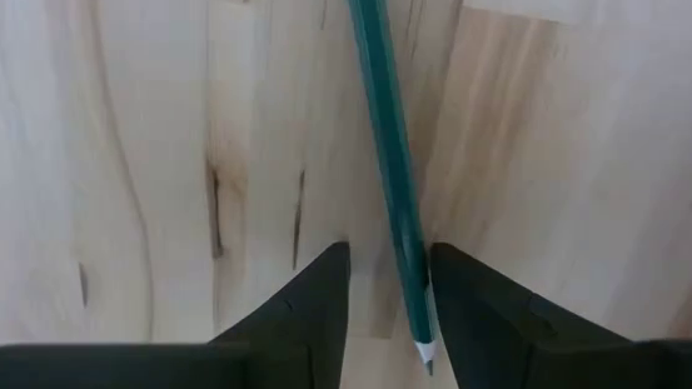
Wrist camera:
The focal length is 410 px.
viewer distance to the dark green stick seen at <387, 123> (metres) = 0.09
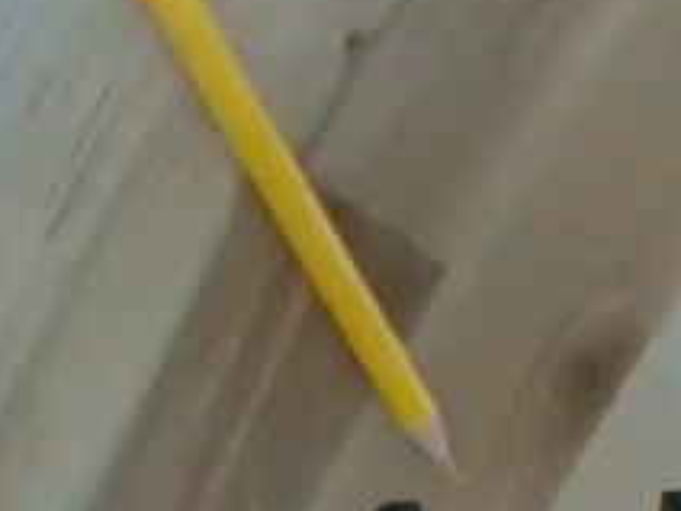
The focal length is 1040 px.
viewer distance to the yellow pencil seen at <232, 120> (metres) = 0.18
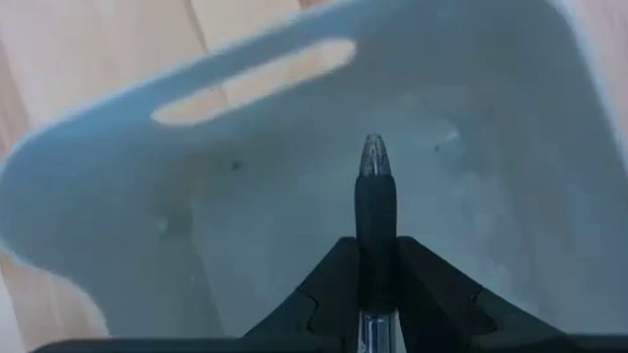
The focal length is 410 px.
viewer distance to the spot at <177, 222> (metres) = 0.18
